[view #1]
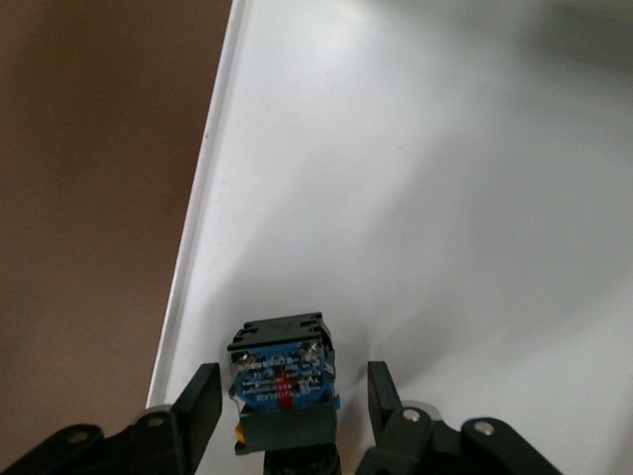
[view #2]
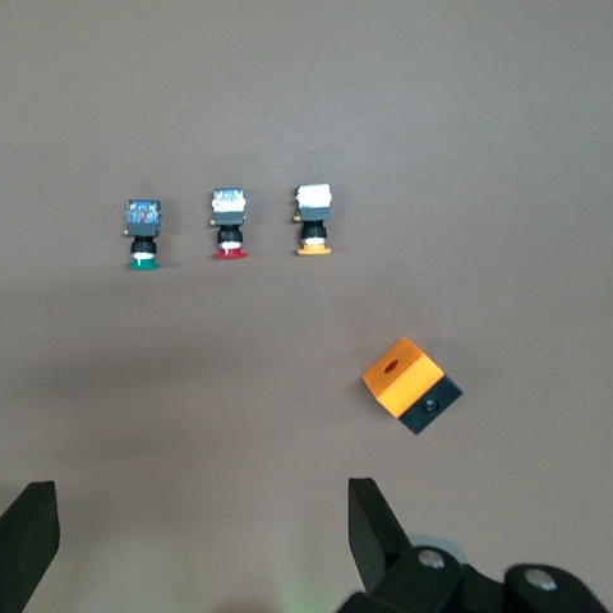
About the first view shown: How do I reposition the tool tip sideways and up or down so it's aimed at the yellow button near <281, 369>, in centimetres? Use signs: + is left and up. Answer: (0.3, 1.7)
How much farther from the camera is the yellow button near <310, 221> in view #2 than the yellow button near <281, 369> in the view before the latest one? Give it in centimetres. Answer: 42.6
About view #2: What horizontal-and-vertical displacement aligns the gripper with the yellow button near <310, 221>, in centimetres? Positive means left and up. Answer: (-10.0, 11.1)
